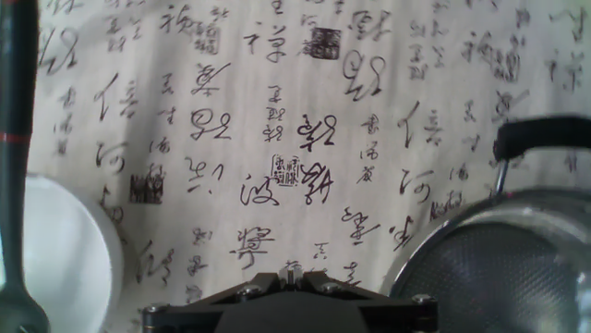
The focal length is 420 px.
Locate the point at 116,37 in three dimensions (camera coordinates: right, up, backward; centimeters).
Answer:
(-18.2, 12.5, -42.0)

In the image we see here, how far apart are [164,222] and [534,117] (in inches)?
15.44

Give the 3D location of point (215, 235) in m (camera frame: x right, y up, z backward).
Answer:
(-0.084, -0.074, -0.423)

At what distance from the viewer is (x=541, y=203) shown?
14.43 inches

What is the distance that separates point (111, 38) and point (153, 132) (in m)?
0.103

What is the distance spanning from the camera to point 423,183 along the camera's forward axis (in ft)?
1.403

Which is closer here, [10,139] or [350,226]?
[10,139]

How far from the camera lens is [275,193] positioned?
42.4cm

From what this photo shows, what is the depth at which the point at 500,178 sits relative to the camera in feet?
1.121

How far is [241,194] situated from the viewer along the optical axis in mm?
422

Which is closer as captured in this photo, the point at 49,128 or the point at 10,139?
the point at 10,139

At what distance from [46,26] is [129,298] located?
0.924 ft

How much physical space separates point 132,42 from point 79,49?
5.2 cm

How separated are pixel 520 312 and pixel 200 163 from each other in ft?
1.192

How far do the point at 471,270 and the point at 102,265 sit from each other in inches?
14.30

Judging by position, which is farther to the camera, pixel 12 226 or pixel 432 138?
pixel 432 138

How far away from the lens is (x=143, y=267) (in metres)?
0.421

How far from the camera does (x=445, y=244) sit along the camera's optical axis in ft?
1.408

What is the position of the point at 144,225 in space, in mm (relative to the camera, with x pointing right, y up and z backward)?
(-155, -63, -421)

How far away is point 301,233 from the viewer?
42.6 centimetres

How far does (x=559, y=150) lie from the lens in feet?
1.407
